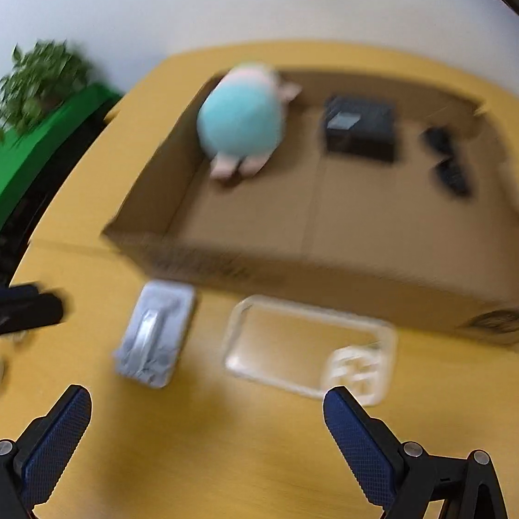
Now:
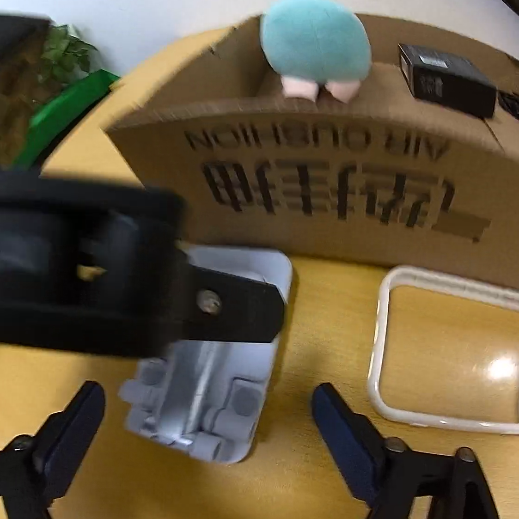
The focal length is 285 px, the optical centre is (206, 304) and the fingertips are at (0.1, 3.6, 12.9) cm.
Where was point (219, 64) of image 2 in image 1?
[165, 157]
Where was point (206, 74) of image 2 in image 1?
[155, 174]
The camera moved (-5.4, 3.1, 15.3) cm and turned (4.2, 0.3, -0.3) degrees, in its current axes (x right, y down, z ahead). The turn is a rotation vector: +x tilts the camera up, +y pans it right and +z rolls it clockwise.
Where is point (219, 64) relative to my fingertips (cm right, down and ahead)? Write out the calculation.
Same point in image 1: (165, 157)
Lens distortion: too large to triangulate
Depth by eye ~ 15.7 cm
Right of the camera ~ 1.0 cm
Down from the camera ~ -18.1 cm
From the fingertips = (right, down, depth) - fingertips = (1.0, -18.1, 15.7) - (0.1, 3.6, 12.9) = (0.9, -21.7, 2.8) cm
Between the fingers? no
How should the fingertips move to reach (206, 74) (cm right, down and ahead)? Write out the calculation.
Same point in image 1: (155, 174)
Lens distortion: too large to triangulate
Depth by eye ~ 14.8 cm
Right of the camera ~ 0.0 cm
Down from the camera ~ -15.9 cm
From the fingertips = (right, down, depth) - fingertips = (0.0, -15.9, 14.8) - (0.1, 3.6, 12.9) = (-0.1, -19.5, 1.9) cm
Between the fingers? no
